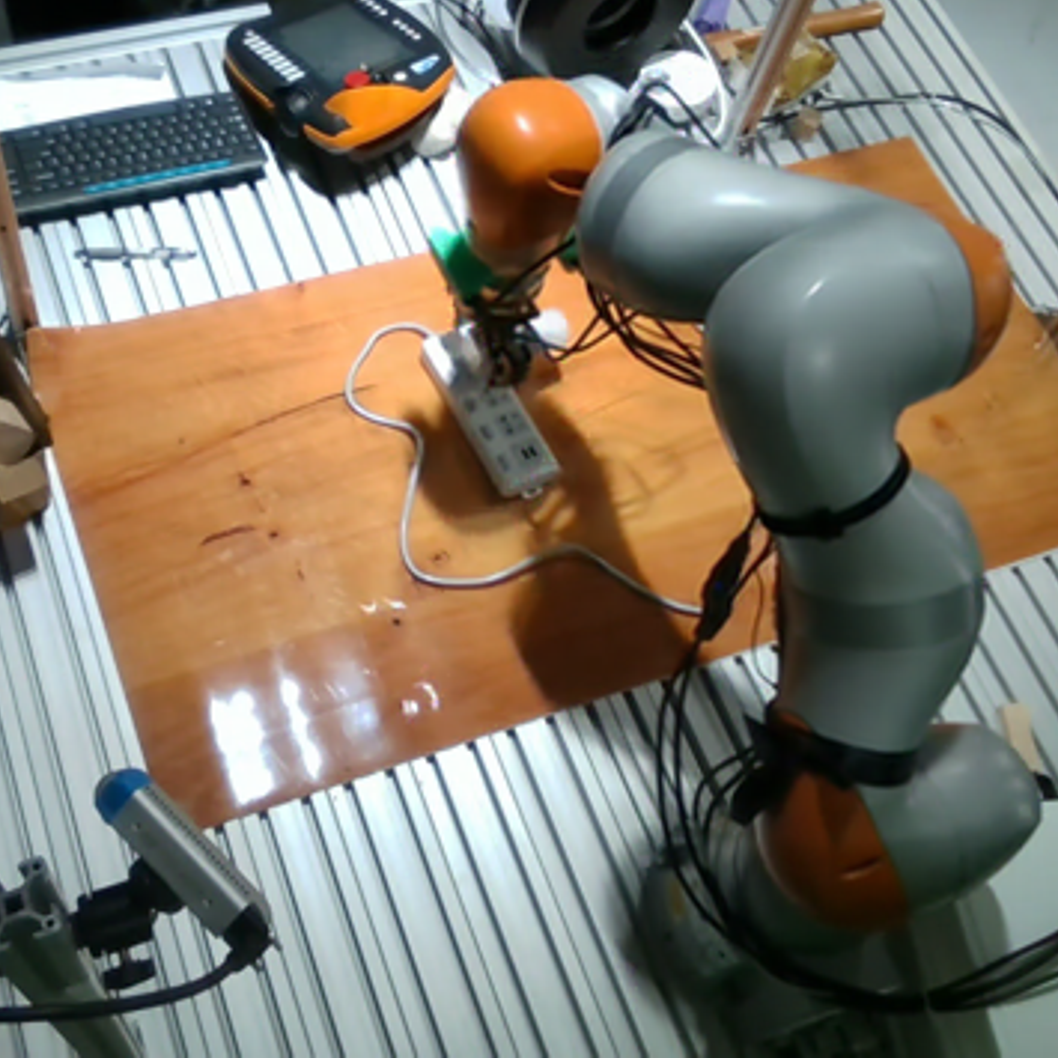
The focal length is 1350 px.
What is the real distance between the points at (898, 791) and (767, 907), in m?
0.14
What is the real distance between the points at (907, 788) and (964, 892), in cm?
9.3
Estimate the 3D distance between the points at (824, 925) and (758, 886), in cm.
5.2
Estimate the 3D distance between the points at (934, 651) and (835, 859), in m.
0.16
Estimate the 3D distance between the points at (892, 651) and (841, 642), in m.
0.03
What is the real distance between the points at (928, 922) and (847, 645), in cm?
21.7
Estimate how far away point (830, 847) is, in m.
0.95
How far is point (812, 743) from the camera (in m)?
0.95
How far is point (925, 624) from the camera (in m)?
0.91
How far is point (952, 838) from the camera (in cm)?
95.3
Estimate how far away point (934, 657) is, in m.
0.92
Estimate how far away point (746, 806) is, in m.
1.01
